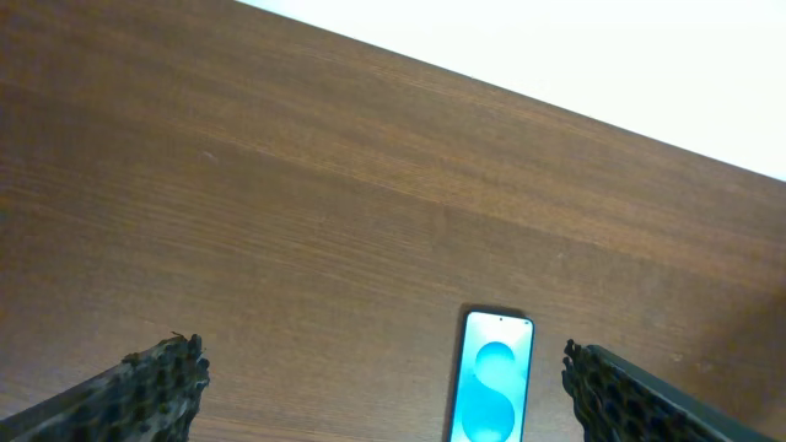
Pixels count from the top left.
What's the distance from my viewpoint to the phone at 498,335 in metres?
approximately 0.410 m
Tell me which way, left or right, the TCP should go for the phone at 498,335.
right
